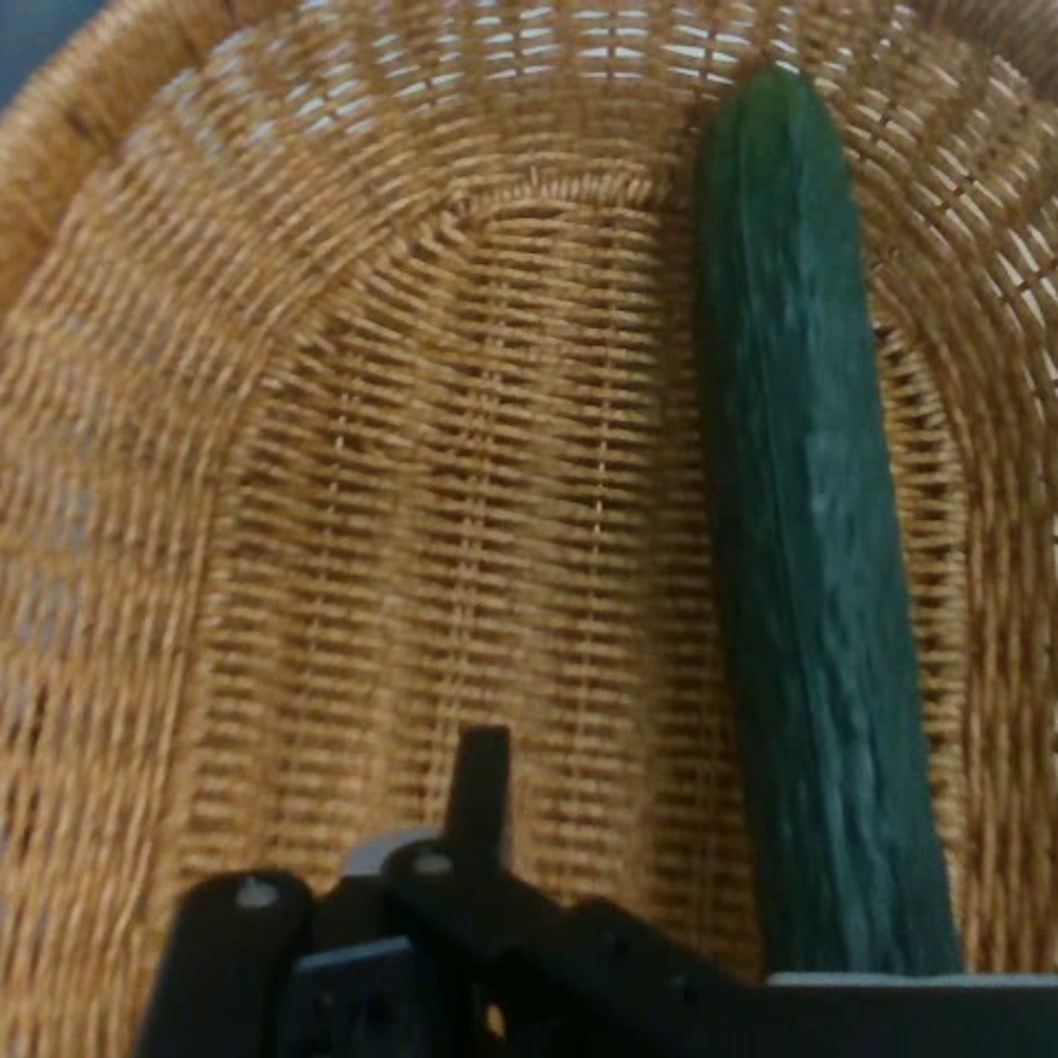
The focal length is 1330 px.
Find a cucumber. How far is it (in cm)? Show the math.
Pixel: (812, 552)
Opposite edges: (716, 539), (895, 514)
Apparent span = sqrt((895 - 716)^2 + (539 - 514)^2) = 181 px
True span: about 3.5 cm
Depth = focal length * true span / apparent span = 1330 * 3.5 / 181 = 25.7 cm
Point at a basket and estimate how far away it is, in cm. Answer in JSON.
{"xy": [314, 552], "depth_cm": 30.3}
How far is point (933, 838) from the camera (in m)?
0.25
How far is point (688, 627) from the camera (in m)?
0.29
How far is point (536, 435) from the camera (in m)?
0.31
